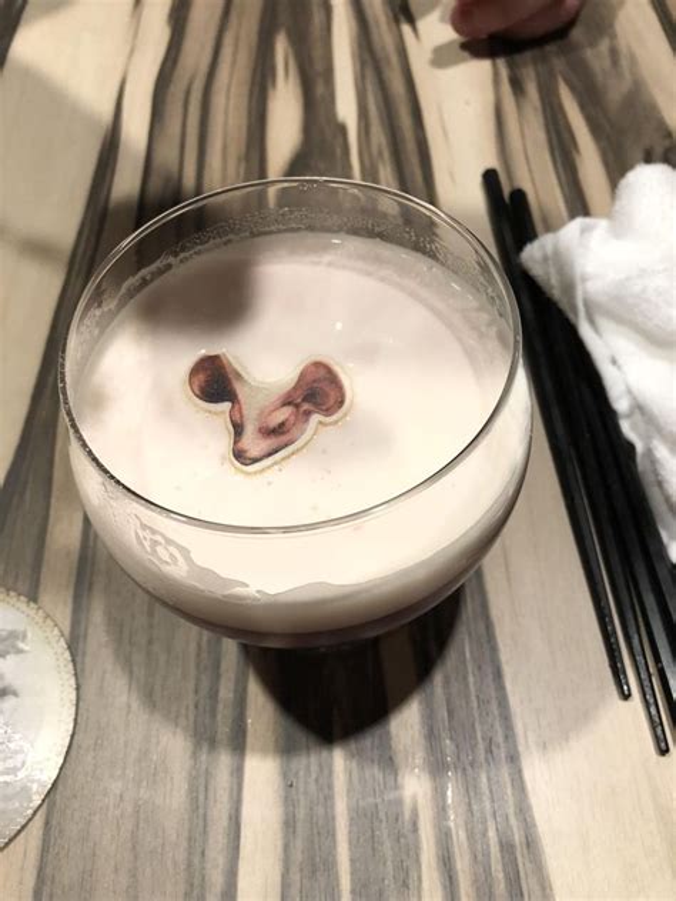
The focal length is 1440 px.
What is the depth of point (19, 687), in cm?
36.8
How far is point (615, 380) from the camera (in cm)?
39.9
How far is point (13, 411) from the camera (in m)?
0.422
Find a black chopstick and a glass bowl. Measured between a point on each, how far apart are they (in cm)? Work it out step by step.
Black chopstick: pixel (556, 431), depth ≈ 40.0 cm
Glass bowl: pixel (345, 547), depth ≈ 31.0 cm
Offset across the image ≈ 6.5 cm
Depth offset = 40.0 - 31.0 = 9.0 cm
Total distance = √(offset across the image² + depth offset²) = √(6.5² + 9.0²) = 11.1 cm
